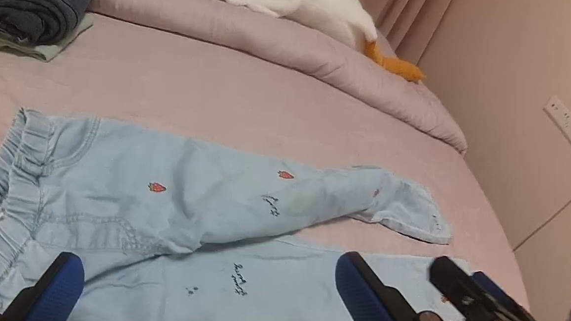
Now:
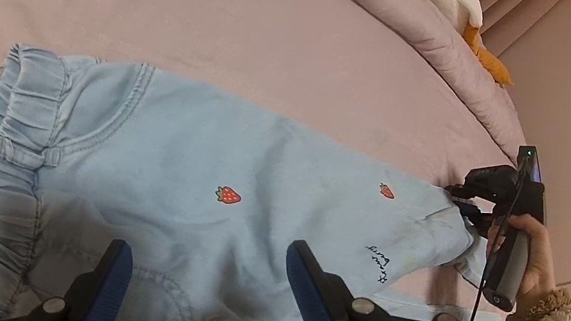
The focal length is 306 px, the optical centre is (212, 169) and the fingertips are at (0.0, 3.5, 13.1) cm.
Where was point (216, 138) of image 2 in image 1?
[145, 156]
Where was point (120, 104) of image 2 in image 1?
[83, 141]
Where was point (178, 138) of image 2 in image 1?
[120, 157]
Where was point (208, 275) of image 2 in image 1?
[148, 231]
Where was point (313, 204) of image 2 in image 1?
[214, 184]
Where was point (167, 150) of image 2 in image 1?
[113, 164]
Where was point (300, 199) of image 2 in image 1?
[205, 182]
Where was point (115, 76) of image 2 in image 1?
[78, 124]
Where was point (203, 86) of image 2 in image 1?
[131, 126]
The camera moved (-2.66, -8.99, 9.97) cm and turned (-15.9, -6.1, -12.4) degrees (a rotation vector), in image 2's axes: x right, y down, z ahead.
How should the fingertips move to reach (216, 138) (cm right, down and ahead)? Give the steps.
Match in image 1: (145, 156)
Lens distortion: small
Without the rotation = (145, 156) rotated by (15.9, 6.1, 12.4) degrees = (190, 58)
Disparity in y = 58 − 138 = -80 px
Pixels from centre = 58 − 169 = -111 px
Depth = (focal length × move down − pixels from centre × move ahead) ÷ disparity = (306 × (-8.99) − (-111) × 9.97) ÷ (-80) = (-2750.94 − (-1106.67)) ÷ (-80) = -1644.27 ÷ (-80) = 20.6 cm
Right of the camera = (x − centre x) × depth ÷ focal length = (216 − 212) × 20.6 ÷ 306 = 0.3 cm
Down from the camera = (y − centre y) × depth ÷ focal length = (138 − 169) × 20.6 ÷ 306 = -2.1 cm
Offset = (right, down, depth) − fingertips = (0.3, -2.1, 20.6) − (0.0, 3.5, 13.1) = (0.3, -5.6, 7.5) cm
Would closing now pinch that exact spot? no
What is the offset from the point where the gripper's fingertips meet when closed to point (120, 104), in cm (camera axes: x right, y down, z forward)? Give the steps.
Match in image 1: (83, 141)
Lens distortion: small
Without the rotation = (83, 141) rotated by (15.9, 6.1, 12.4) degrees = (130, 29)
Disparity in y = 29 − 104 = -75 px
Pixels from centre = 29 − 169 = -140 px
Depth = (focal length × move down − pixels from centre × move ahead) ÷ disparity = (306 × (-8.99) − (-140) × 9.97) ÷ (-75) = (-2750.94 − (-1395.8)) ÷ (-75) = -1355.14 ÷ (-75) = 18.1 cm
Right of the camera ≈ -5.7 cm
Down from the camera ≈ -4.0 cm
Offset = (right, down, depth) − fingertips = (-5.7, -4.0, 18.1) − (0.0, 3.5, 13.1) = (-5.7, -7.5, 5.0) cm
Would closing now pinch that exact spot? no
